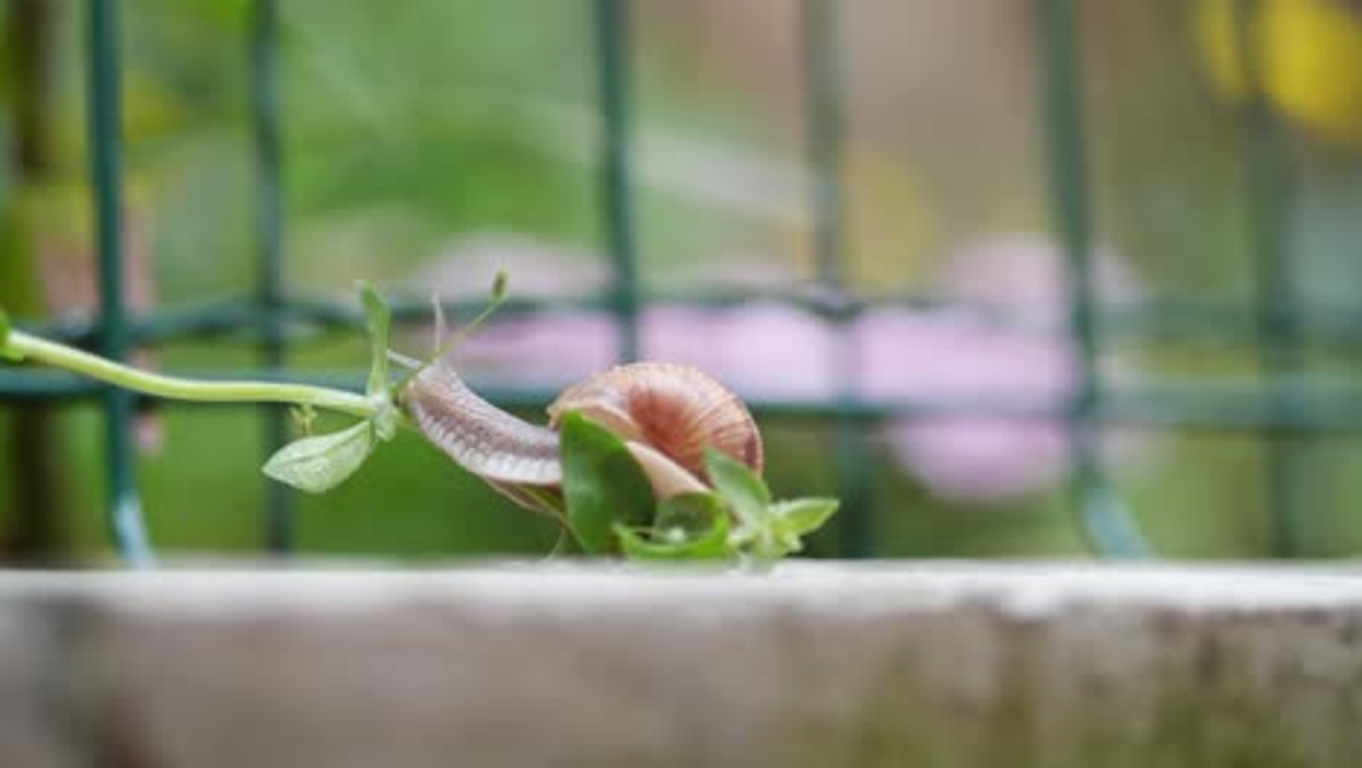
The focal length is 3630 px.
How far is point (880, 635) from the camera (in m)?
0.53
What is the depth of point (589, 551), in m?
0.62
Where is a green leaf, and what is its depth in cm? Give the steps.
Pixel: (600, 484)
Edges: (580, 414), (615, 551)
Span in pixels = √((615 − 580)² + (551 − 414)²) = 141 px
Physical span ≈ 2.4 cm
Distance = focal length × physical span ÷ span in pixels = 3630 × 2.4 ÷ 141 = 61.8 cm
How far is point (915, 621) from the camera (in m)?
0.53
